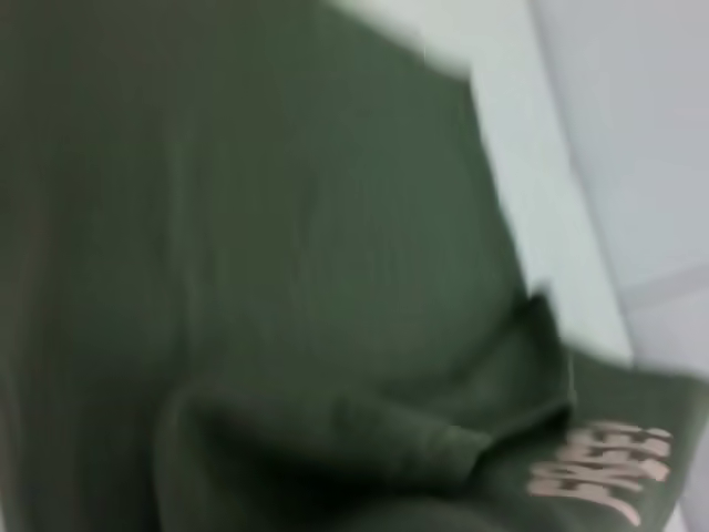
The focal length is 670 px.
Query: How long would a straight line from the point at (597, 185) to the shirt at (278, 278) be?
Result: 68.1 cm
Query: Checking: how far is the shirt at (278, 278) from my camera right now?
Result: 35.5 cm
Query: Distance between the point at (553, 74) and the point at (104, 461) please
Result: 87.1 cm
Query: Going by depth from the camera, is the point at (597, 185) the nearer one relative to the point at (195, 275)?
Result: No
Query: Looking from the camera, how much further away is the point at (553, 74) than the point at (546, 251)?
Result: 21.2 cm
